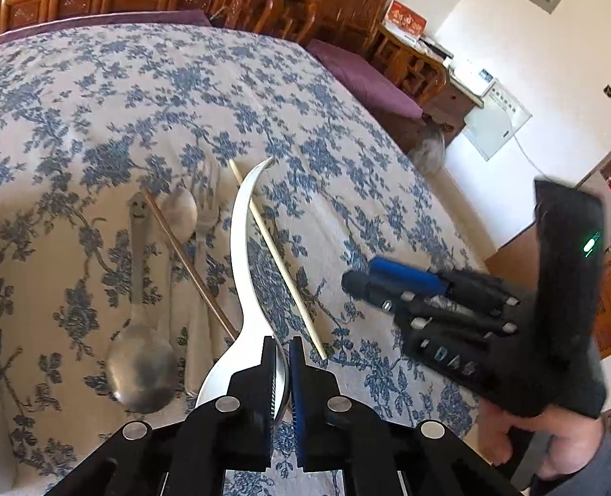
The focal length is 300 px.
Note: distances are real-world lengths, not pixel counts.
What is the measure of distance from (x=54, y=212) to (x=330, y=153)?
0.30 meters

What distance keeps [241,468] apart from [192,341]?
120 millimetres

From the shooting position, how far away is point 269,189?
27.4cm

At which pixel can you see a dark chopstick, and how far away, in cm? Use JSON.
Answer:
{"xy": [191, 271], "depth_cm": 19.4}

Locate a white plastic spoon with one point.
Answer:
(242,242)

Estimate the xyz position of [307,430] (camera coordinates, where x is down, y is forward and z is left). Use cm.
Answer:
(4.9, 7.1, -0.1)

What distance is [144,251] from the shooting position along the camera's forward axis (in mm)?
187

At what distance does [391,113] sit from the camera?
3.306ft

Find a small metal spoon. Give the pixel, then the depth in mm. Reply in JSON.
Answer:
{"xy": [179, 218], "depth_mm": 214}

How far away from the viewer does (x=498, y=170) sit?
1.43m

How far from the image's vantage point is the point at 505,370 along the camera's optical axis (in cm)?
10.8

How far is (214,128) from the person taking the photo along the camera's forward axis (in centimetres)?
29.4

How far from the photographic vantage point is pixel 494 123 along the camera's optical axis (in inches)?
53.71

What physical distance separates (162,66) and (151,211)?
279 millimetres

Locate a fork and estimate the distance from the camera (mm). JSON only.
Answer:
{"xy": [206, 213], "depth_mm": 227}

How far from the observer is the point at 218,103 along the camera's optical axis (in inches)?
12.76

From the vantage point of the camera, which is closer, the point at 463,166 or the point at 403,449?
the point at 403,449

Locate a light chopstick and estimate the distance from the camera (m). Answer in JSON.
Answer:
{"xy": [279, 262], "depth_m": 0.229}

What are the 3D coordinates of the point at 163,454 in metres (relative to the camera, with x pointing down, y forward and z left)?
(0.054, 0.059, 0.037)

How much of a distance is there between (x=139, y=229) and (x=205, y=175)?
0.08 metres

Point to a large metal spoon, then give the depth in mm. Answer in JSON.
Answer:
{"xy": [140, 369], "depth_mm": 145}

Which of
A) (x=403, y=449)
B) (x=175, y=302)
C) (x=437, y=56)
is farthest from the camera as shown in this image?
(x=437, y=56)

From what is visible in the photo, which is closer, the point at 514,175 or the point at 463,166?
the point at 514,175
